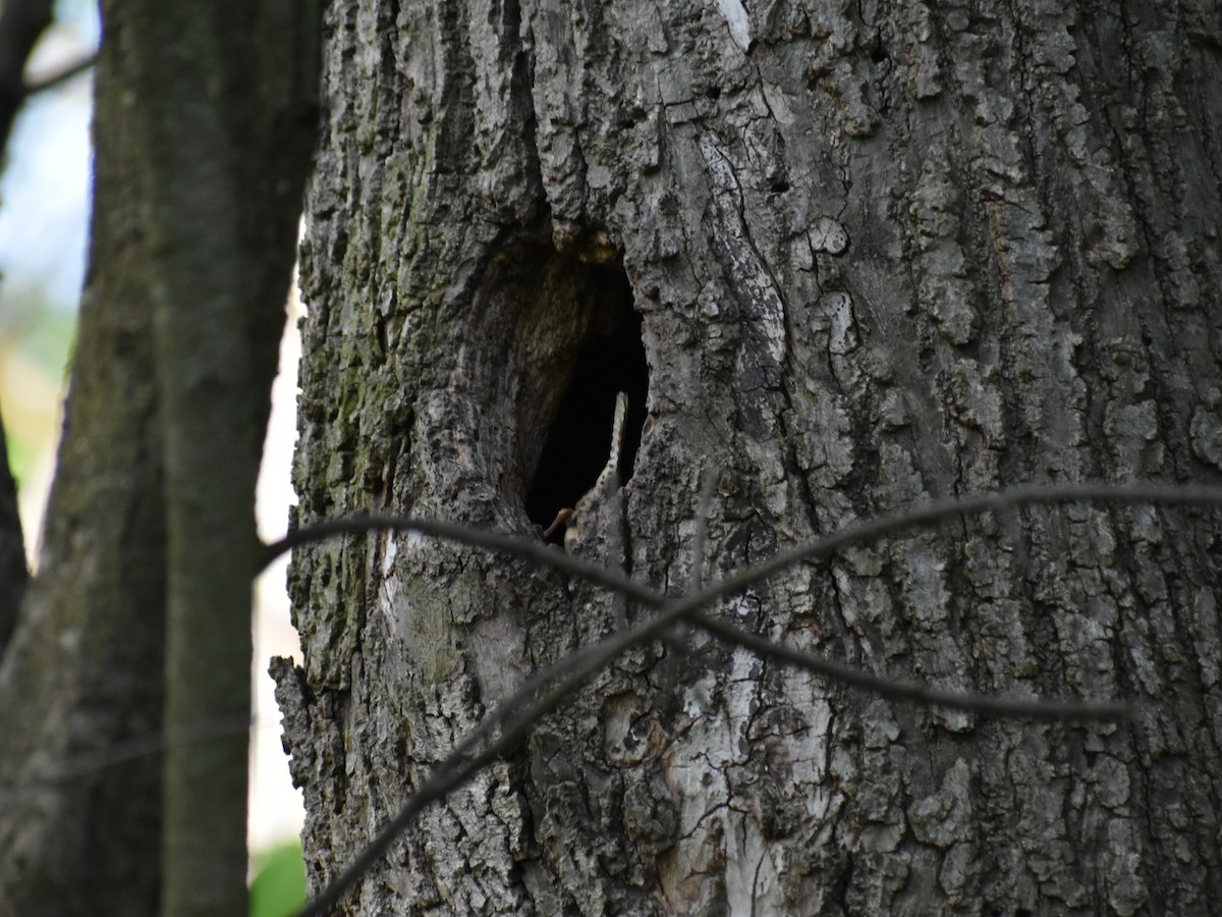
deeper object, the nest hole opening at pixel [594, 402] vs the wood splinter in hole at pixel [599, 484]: nest hole opening
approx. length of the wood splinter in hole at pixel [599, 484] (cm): 6
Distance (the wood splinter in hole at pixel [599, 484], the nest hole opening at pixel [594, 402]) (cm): 16
